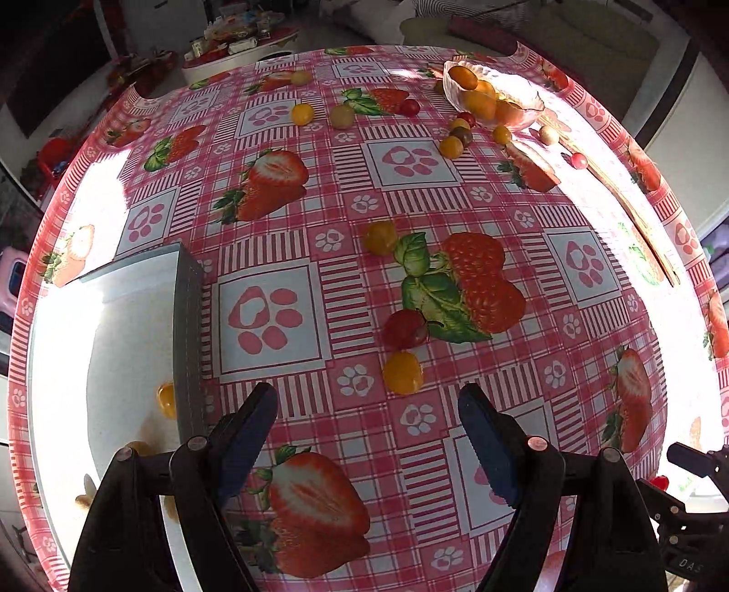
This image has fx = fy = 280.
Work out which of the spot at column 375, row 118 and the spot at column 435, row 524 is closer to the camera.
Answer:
The spot at column 435, row 524
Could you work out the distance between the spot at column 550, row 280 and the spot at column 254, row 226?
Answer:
22.1 cm
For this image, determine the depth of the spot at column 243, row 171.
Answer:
21.1 cm
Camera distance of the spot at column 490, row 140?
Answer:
23.7 cm
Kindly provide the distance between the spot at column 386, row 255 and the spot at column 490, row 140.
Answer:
19.5 cm
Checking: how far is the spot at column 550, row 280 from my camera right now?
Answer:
17.6 cm
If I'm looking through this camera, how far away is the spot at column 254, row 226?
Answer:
18.7 cm
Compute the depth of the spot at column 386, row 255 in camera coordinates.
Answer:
18.0 cm
